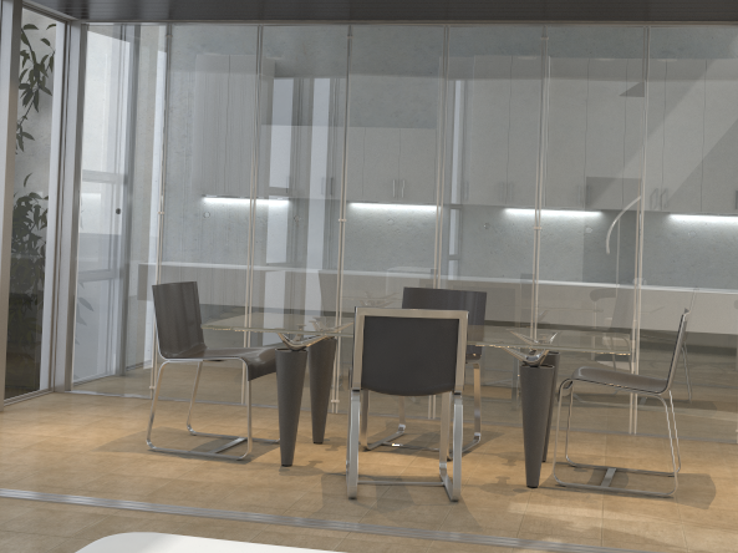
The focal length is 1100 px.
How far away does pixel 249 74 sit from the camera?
7730 millimetres

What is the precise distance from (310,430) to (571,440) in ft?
5.40

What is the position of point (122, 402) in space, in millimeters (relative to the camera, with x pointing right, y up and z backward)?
(-1706, -869, -7767)

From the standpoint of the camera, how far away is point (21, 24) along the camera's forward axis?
7395mm

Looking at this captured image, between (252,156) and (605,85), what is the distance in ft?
8.16

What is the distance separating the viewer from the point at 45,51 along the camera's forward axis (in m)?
7.72

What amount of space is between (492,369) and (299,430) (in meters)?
1.36

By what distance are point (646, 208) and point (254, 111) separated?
278cm

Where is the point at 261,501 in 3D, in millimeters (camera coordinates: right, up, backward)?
(-500, -1047, -5265)

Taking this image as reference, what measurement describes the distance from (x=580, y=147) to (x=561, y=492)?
253cm

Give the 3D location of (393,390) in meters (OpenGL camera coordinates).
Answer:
(0.12, -0.54, -5.35)

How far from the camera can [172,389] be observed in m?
7.90

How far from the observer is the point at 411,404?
24.8 ft

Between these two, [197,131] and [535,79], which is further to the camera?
[197,131]

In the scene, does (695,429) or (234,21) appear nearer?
(695,429)

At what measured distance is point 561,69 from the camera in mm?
7209

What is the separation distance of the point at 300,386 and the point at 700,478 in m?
2.23

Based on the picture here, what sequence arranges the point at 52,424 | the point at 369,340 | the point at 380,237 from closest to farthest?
the point at 369,340 < the point at 52,424 < the point at 380,237

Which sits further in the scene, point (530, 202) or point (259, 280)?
point (259, 280)

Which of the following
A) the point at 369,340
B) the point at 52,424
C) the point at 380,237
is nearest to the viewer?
the point at 369,340

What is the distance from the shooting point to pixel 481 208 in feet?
24.3

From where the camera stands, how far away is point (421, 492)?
5538mm

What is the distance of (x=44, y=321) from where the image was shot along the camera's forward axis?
7.97m
